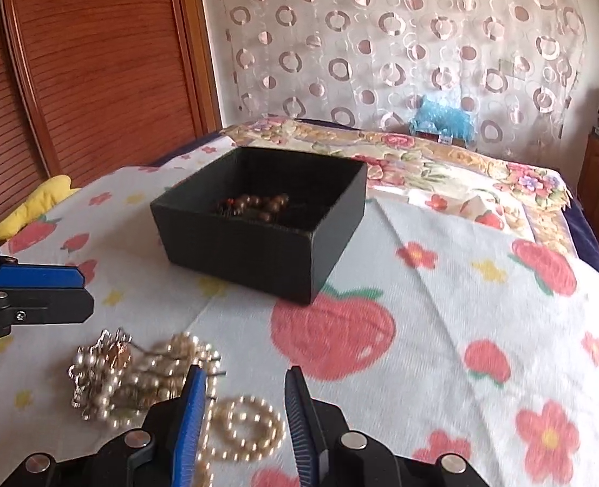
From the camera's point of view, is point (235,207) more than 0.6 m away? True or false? false
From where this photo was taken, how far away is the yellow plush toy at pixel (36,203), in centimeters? 50.9 cm
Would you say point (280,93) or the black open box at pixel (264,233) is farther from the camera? point (280,93)
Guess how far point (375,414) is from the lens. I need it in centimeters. 15.2 cm
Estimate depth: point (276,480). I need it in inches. 4.8 in
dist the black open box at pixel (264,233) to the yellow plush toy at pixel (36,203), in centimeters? 58.9 cm
